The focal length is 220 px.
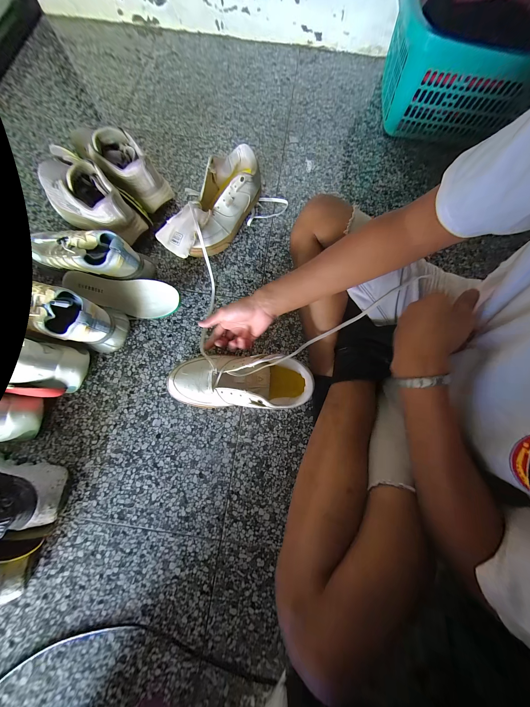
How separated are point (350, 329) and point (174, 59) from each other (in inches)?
43.45

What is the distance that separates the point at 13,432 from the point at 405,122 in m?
1.207

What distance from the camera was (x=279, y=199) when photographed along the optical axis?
24.28 inches

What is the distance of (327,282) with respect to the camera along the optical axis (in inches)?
14.52

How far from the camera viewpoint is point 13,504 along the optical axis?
348 mm

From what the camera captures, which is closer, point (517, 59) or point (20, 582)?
point (20, 582)

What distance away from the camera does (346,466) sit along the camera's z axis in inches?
12.81

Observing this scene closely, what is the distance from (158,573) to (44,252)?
0.693m

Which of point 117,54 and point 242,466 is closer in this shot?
point 242,466

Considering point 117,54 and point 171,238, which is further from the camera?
point 117,54

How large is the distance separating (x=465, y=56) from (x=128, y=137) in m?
0.788

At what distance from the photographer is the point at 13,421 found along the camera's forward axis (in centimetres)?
40.6

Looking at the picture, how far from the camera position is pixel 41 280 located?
55.2 cm

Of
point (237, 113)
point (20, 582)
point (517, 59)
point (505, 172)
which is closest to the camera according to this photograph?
point (505, 172)

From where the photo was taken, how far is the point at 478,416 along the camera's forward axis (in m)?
0.273

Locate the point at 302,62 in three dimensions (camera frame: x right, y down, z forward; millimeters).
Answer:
(131, -1011, 779)

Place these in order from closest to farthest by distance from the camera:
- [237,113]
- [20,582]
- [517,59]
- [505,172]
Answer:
[505,172]
[20,582]
[517,59]
[237,113]

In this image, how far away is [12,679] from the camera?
1.223 feet

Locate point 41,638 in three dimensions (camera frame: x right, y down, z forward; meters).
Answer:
(-0.384, 0.490, 0.386)

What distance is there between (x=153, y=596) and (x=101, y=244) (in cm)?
70.1

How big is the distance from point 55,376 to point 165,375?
0.189 m

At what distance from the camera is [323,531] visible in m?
0.290

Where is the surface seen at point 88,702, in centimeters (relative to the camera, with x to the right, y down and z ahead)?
(-29.0, 57.3, 36.8)
